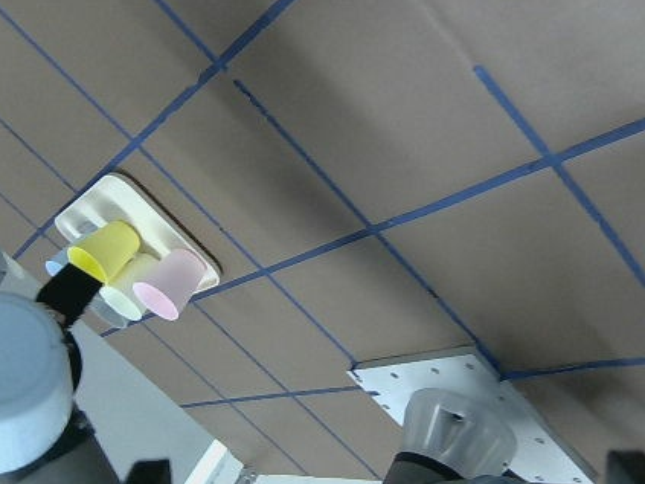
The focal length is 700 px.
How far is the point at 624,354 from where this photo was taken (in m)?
0.70

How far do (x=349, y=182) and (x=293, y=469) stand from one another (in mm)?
953

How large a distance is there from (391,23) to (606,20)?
0.17 metres

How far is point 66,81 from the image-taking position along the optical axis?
87.3 cm

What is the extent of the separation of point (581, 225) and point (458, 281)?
176 mm

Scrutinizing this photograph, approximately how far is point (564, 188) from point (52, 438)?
1.424ft

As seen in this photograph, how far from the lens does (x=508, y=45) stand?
0.52m

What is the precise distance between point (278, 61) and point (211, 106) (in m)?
0.13

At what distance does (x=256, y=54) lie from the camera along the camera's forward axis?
66.6 cm

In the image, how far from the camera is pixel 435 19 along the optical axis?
53.7cm

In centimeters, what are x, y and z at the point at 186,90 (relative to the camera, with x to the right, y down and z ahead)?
(-14.7, -16.4, 76.1)

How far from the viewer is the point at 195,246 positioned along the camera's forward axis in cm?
100.1

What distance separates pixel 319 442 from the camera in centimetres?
132.2

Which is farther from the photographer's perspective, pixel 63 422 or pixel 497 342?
pixel 497 342

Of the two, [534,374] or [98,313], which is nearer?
[534,374]

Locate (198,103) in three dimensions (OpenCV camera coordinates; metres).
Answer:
(-0.135, -0.152, 0.767)

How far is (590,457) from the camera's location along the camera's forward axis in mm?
876

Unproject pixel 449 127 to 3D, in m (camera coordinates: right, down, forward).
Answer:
(0.110, -0.100, 0.609)

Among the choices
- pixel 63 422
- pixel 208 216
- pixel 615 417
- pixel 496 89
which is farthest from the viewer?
pixel 208 216

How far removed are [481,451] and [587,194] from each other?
42.1cm

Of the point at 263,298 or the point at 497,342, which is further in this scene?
the point at 263,298

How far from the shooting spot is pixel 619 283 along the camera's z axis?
637 millimetres

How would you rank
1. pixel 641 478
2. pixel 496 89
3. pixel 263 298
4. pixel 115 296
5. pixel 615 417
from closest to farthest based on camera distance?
1. pixel 641 478
2. pixel 496 89
3. pixel 615 417
4. pixel 263 298
5. pixel 115 296
